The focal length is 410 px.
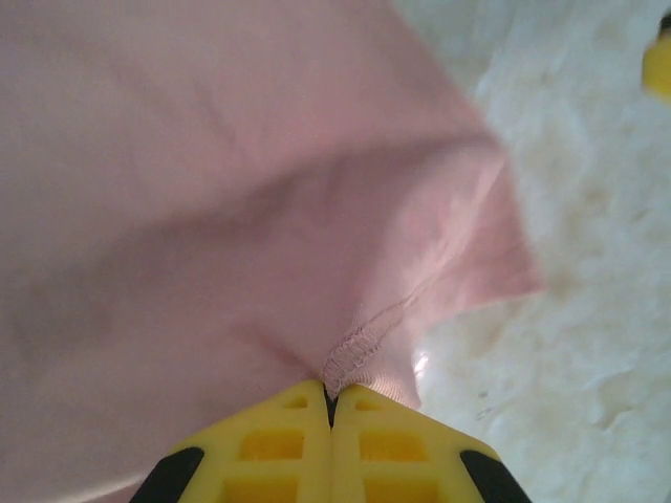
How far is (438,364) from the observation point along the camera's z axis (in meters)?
0.212

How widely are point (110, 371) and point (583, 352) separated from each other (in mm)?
256

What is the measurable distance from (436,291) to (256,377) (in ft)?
0.336

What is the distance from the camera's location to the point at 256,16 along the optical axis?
0.663 feet

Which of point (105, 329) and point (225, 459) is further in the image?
point (105, 329)

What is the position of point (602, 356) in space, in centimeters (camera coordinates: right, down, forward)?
(17.0, 6.3, 25.3)

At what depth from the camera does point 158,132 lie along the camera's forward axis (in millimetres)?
179

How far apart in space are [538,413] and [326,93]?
0.210m

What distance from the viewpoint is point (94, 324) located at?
161mm

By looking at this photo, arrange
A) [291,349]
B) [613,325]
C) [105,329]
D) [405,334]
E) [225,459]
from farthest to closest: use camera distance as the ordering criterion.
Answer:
1. [613,325]
2. [405,334]
3. [291,349]
4. [105,329]
5. [225,459]

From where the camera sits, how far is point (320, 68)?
0.691 ft

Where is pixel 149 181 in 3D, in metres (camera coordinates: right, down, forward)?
(-0.076, -0.031, 0.175)

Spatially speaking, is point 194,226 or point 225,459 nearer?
point 225,459

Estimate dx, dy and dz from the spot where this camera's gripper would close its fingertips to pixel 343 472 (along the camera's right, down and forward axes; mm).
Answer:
(1, -3, -35)

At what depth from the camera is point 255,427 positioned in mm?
72

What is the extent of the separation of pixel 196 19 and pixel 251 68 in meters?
0.033

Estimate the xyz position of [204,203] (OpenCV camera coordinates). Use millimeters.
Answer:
(-54, -23, 182)

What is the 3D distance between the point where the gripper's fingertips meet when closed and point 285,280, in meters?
0.100

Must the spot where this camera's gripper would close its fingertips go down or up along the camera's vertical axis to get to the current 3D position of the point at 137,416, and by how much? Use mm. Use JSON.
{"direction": "down", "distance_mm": 29}

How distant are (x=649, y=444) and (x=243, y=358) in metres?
0.263

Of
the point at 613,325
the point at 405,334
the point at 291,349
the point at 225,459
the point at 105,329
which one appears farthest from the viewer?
the point at 613,325

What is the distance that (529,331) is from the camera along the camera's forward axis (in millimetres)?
236

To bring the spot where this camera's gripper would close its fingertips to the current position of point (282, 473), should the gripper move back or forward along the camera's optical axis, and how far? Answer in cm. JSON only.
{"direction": "back", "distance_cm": 3.5}

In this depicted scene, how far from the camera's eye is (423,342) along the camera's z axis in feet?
0.691

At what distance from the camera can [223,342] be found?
6.93 inches

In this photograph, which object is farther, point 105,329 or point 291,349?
point 291,349

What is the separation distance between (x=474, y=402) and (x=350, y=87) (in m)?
0.178
